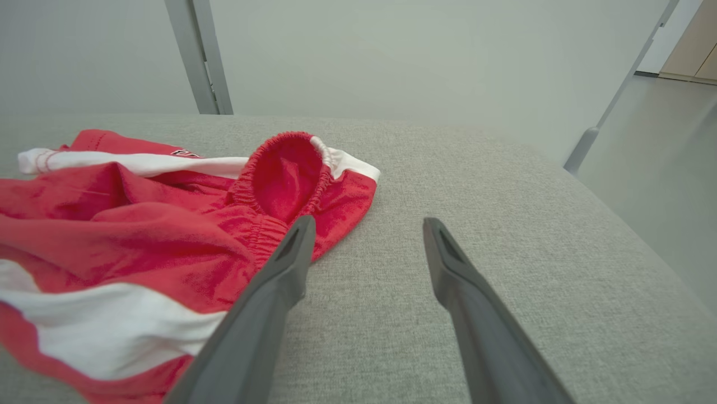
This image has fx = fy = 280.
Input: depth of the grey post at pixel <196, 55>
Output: About 21.6 inches.
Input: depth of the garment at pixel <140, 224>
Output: About 4.2 inches.
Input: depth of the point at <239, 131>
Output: About 11.9 inches.
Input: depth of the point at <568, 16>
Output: About 21.8 inches.
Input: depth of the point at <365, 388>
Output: About 5.0 inches.
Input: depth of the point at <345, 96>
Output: About 24.6 inches.
